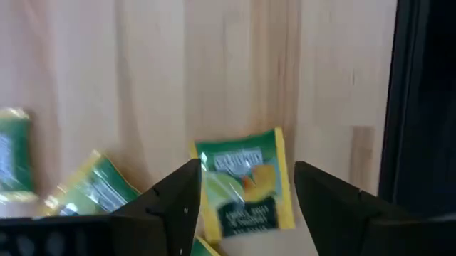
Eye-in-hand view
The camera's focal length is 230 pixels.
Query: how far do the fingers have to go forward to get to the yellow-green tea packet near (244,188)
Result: 5.3 centimeters.
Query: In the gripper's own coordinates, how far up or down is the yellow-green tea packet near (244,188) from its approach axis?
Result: 4.6 centimeters down.
